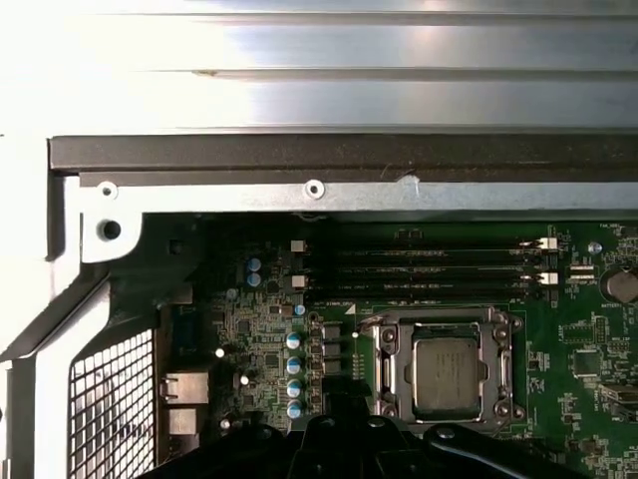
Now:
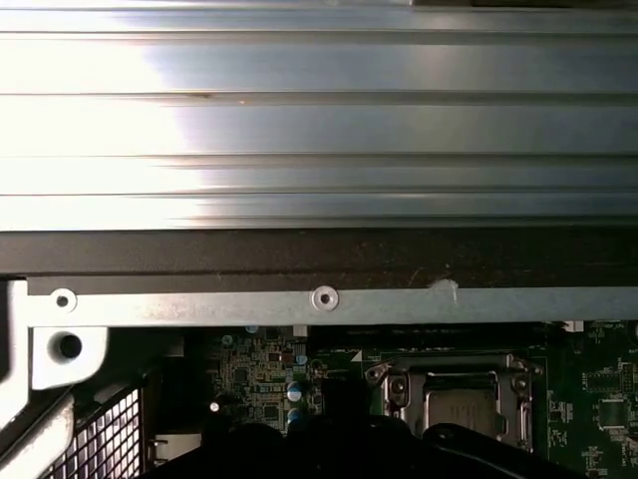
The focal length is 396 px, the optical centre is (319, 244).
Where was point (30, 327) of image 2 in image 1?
[81, 213]
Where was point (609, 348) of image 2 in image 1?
[583, 303]
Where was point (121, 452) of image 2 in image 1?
[137, 380]
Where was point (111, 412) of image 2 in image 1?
[129, 342]
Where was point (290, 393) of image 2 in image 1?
[289, 341]
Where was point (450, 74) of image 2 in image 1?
[437, 52]
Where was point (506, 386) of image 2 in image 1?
[488, 336]
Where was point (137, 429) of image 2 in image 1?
[150, 365]
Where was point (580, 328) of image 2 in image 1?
[555, 281]
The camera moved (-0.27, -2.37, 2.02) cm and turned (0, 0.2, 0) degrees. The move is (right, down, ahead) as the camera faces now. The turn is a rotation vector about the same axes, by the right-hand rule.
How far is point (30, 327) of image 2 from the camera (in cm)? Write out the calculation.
Same point in image 1: (81, 213)
Lens distortion: small
With the camera's turn undone = (81, 213) rotated by (0, -0.2, 0) degrees = (79, 213)
Parallax in y = 213 - 327 = -114 px
Pixels from centre = 213 - 244 = -31 px
Depth = (focal length * move down - pixels from centre * move ahead) / parallax = (396 * (-2.37) - (-31) * 2.02) / (-114) = (-938.52 - (-62.62)) / (-114) = -875.9 / (-114) = 7.7 cm
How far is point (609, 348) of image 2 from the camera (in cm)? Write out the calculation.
Same point in image 1: (583, 303)
Lens distortion: small
With the camera's turn undone = (583, 303) rotated by (0, -0.2, 0) degrees = (581, 303)
Parallax in y = 303 - 348 = -45 px
Pixels from centre = 303 - 244 = 59 px
Depth = (focal length * move down - pixels from centre * move ahead) / parallax = (396 * (-2.37) - 59 * 2.02) / (-45) = (-938.52 - 119.18) / (-45) = -1057.7 / (-45) = 23.5 cm
